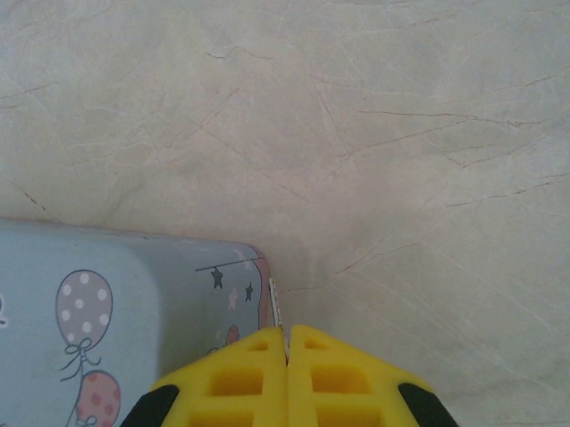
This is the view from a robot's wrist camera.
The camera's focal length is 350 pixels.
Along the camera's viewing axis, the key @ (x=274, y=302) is 5.5 inches out.
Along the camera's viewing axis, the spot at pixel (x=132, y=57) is 6.6 inches out.
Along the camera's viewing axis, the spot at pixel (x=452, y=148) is 5.0 inches out.
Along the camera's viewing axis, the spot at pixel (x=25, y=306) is 3.5 inches out.
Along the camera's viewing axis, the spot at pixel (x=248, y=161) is 5.8 inches out.
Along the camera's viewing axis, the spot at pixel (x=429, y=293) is 5.0 inches out.
